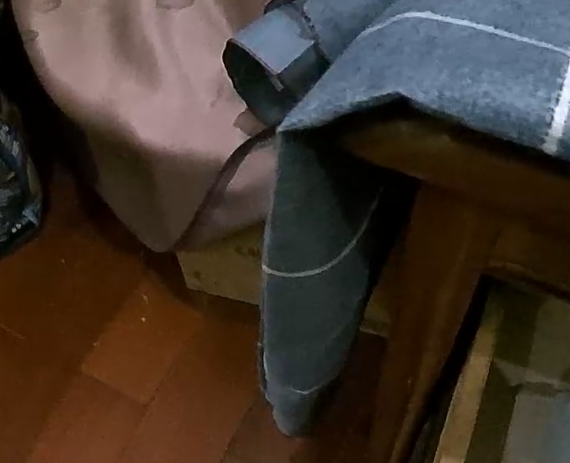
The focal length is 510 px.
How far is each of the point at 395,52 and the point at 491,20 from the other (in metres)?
0.029

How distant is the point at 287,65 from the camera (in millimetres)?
388

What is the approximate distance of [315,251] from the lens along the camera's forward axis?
0.524 ft

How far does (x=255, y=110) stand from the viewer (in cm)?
44.8

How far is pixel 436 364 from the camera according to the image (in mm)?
228

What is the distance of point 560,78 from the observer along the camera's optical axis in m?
0.084

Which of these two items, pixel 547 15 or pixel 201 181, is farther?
pixel 201 181

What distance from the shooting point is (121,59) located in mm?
493

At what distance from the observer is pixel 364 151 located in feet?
0.381

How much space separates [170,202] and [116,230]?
0.810 ft

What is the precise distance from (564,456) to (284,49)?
0.340m

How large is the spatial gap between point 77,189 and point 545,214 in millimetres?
816

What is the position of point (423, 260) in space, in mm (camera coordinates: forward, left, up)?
(179, -49, -10)

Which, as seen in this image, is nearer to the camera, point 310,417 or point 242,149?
point 310,417

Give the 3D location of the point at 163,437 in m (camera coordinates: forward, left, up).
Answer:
(0.522, 0.142, -0.214)

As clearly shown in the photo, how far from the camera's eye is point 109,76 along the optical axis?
49.8 centimetres

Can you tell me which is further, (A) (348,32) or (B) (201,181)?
(B) (201,181)

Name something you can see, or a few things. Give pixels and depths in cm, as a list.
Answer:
- pink sheet (171, 3): 46.9 cm
- blue checked cloth (505, 45): 9.6 cm
- wooden floor (46, 420): 54.8 cm
